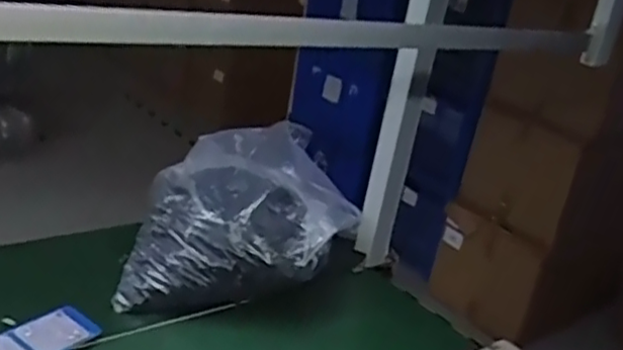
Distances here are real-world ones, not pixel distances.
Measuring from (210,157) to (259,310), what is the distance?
270mm

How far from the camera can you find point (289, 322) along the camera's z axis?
106.2cm

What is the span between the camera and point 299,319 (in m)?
1.070

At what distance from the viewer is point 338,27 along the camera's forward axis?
54.6cm

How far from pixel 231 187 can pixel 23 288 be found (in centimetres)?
33.2

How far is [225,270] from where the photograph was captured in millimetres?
935

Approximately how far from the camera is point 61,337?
84.1cm

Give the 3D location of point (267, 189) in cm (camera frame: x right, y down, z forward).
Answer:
(-6.7, 2.2, 100.9)

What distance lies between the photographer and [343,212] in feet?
3.544

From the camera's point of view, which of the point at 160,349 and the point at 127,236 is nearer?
the point at 160,349

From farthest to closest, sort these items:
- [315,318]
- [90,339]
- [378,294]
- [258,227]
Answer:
[378,294], [315,318], [258,227], [90,339]

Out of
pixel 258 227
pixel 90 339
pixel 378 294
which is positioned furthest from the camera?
pixel 378 294

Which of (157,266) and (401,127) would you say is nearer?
(157,266)

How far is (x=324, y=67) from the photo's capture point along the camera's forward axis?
2.331 m

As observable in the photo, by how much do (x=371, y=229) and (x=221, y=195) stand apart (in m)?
0.280

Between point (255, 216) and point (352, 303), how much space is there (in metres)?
0.286

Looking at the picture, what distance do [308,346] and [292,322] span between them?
0.051 m

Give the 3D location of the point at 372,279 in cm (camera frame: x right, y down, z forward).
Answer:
(10.8, 18.5, 117.5)

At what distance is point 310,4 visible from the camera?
2590 millimetres

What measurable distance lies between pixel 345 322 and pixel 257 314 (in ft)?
0.570

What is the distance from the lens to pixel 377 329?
3.841 ft

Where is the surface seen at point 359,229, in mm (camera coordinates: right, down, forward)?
(82, 93, 1141)

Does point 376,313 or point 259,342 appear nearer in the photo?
point 259,342
